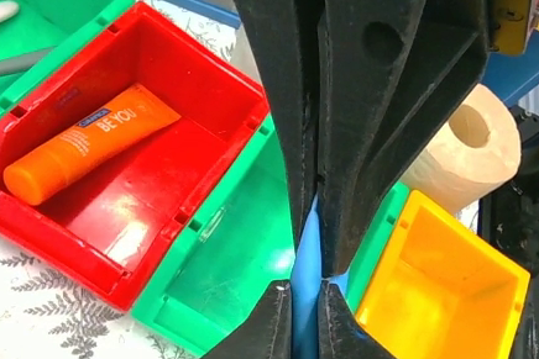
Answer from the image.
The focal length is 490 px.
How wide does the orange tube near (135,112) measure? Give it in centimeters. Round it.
about 3 cm

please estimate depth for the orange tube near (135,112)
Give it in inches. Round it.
about 15 in

